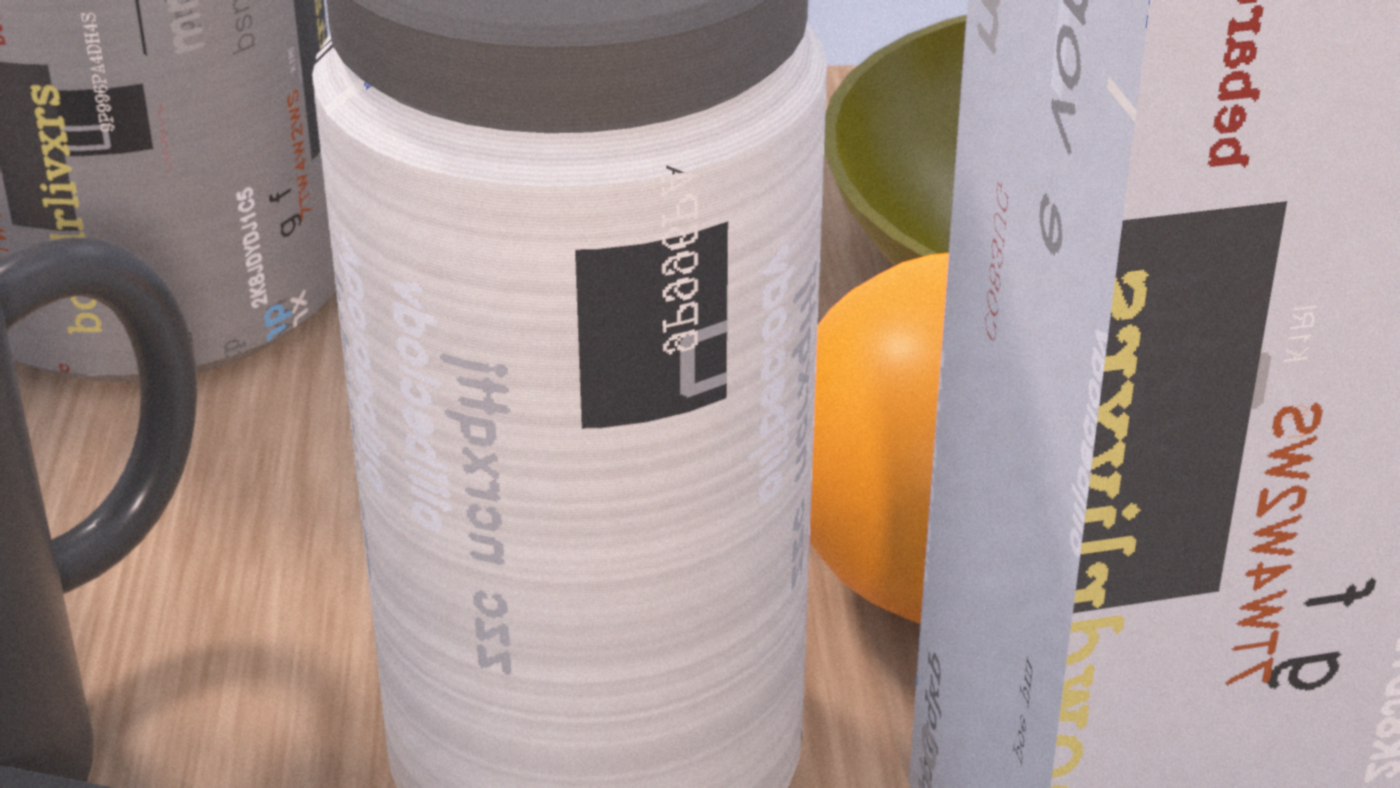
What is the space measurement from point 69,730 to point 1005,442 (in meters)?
0.17

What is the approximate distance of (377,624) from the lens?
1.148 feet

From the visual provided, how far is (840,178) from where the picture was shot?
47.6 centimetres

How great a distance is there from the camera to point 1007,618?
311 millimetres

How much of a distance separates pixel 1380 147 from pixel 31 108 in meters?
0.28

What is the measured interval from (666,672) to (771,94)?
0.294 feet

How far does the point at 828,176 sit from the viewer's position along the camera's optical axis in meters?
0.55

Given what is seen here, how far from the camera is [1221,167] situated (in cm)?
24.9

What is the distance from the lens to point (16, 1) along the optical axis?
41.9 centimetres

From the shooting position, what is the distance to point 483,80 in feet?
0.90

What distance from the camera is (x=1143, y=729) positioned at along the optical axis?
0.30 m

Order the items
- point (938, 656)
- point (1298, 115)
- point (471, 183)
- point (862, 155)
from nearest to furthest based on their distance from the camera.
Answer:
point (1298, 115), point (471, 183), point (938, 656), point (862, 155)

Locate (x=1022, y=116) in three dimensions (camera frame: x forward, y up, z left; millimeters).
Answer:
(279, 35, -40)

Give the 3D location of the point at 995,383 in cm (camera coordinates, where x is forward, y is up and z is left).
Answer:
(30.3, 0.1, -4.0)

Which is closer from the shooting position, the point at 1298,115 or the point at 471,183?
the point at 1298,115

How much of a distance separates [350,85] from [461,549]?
0.07m

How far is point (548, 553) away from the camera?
1.027ft

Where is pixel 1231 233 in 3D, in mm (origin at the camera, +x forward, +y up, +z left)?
(255, 18, -61)

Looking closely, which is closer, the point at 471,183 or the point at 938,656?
the point at 471,183

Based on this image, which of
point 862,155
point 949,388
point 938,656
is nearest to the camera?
point 949,388

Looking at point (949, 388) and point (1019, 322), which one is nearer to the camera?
point (1019, 322)

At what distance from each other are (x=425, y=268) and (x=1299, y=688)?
13.0cm

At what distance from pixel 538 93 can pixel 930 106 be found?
0.27 m
